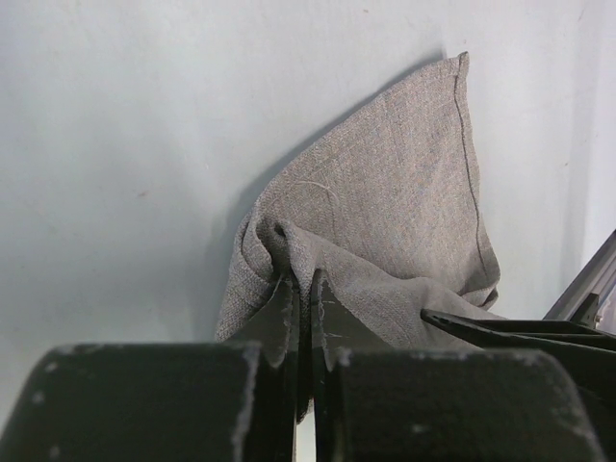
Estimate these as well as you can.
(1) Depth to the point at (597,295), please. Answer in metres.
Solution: about 0.529 metres
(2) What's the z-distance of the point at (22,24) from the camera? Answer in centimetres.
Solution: about 9.4 centimetres
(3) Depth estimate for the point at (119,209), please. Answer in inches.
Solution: about 4.5 inches
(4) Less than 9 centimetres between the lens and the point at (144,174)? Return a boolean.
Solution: false
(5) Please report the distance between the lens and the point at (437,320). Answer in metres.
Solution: about 0.182 metres
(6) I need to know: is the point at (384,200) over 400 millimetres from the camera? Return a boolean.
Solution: false
